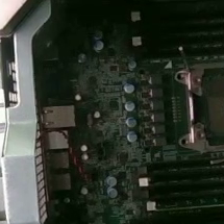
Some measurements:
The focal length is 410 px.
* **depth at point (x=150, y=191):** 0.34 m
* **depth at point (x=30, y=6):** 0.21 m
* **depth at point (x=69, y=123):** 0.32 m
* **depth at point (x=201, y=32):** 0.35 m
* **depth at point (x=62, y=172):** 0.34 m
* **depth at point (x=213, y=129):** 0.35 m
